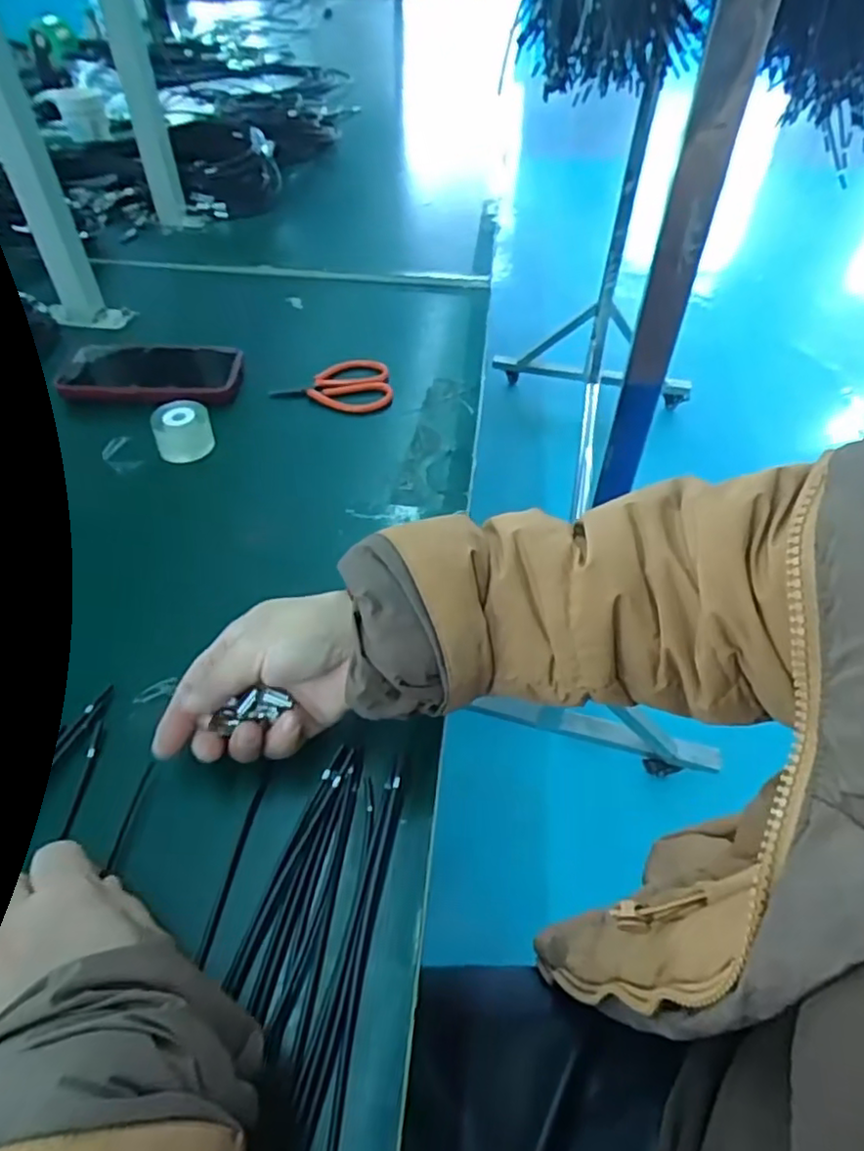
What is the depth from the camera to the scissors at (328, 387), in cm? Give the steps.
Edges: (271, 392), (393, 392)
Physical size parallel to the image plane ~ 12.2 cm
Size in pixels = 393 - 271 = 122 px
Focal length ~ 640 px
Depth = focal length * physical size / size in pixels = 640 * 12.2 / 122 = 64.0 cm
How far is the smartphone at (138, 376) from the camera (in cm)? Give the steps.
Edges: (58, 376), (242, 379)
Physical size parallel to the image plane ~ 18.2 cm
Size in pixels = sqrt((242 - 58)**2 + (379 - 376)**2) = 184 px
Depth = focal length * physical size / size in pixels = 640 * 18.2 / 184 = 63.3 cm
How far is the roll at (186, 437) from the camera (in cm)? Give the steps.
Edges: (152, 432), (213, 433)
Physical size parallel to the image plane ~ 5.4 cm
Size in pixels = sqrt((213 - 152)**2 + (433 - 432)**2) = 61 px
Depth = focal length * physical size / size in pixels = 640 * 5.4 / 61 = 56.7 cm
